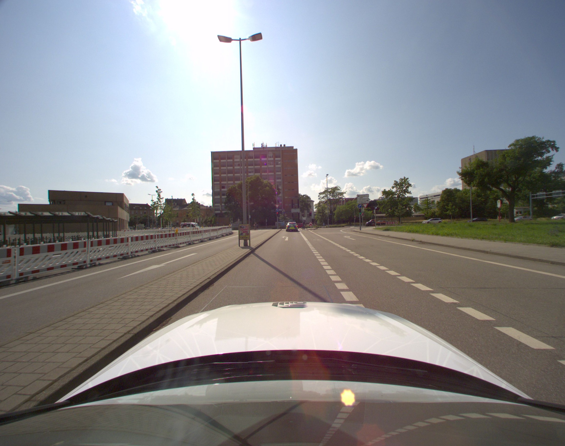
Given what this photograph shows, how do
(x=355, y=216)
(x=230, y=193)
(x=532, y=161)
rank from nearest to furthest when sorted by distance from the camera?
1. (x=532, y=161)
2. (x=355, y=216)
3. (x=230, y=193)

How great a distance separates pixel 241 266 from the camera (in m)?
7.44

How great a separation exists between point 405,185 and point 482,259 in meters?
69.5

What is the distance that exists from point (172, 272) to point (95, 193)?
41.5 m

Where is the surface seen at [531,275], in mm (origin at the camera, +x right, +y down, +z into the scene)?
(6840, 1475, 5902)

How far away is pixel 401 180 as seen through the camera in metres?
71.7

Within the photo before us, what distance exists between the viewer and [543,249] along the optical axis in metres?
9.25

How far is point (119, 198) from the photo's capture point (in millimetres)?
37254

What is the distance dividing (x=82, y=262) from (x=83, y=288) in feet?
13.2

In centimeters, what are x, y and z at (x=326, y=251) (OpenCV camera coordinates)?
(207, 152, 1083)

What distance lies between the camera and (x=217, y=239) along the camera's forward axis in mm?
20629

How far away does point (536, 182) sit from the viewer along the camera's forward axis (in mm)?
63429

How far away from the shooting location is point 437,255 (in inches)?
363

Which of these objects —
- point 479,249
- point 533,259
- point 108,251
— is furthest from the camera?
point 108,251

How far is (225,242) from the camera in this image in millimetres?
17035

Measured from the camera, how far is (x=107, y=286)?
17.6 ft

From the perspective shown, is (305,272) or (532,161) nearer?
(305,272)

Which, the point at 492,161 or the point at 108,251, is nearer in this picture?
the point at 108,251

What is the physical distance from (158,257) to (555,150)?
138 feet

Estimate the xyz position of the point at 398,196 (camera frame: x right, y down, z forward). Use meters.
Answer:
(37.94, -8.31, 71.69)

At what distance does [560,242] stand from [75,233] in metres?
40.5

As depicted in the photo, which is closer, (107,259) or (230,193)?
(107,259)

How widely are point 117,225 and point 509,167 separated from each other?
53.0 m
